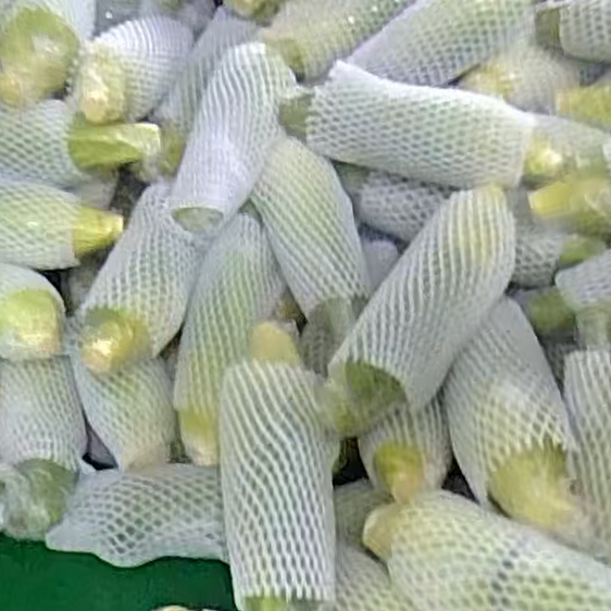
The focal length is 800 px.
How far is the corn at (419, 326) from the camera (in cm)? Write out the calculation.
Edge pixels: (503, 191), (339, 433)
True size ≈ 21.3 cm
Apparent size = √((503 − 339)² + (433 − 191)²) = 292 px
Depth = focal length × true size ÷ apparent size = 800 × 21.3 ÷ 292 = 58.4 cm
